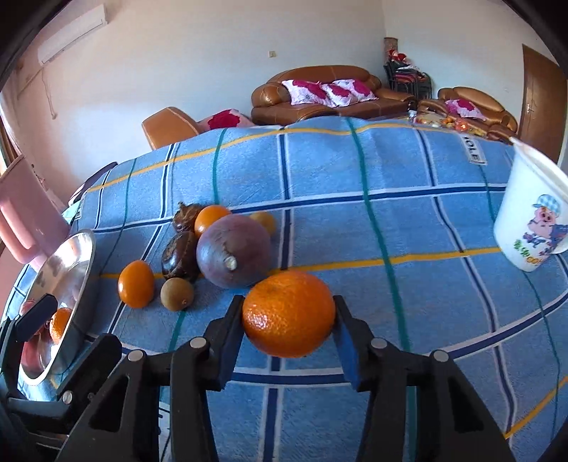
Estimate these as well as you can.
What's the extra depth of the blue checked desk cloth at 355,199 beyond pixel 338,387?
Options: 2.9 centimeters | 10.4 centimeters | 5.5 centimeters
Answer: 10.4 centimeters
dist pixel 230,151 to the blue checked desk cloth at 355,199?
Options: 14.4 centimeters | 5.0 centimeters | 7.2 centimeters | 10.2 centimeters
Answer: 14.4 centimeters
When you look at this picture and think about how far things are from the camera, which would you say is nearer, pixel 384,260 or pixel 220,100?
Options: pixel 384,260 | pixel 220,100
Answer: pixel 384,260
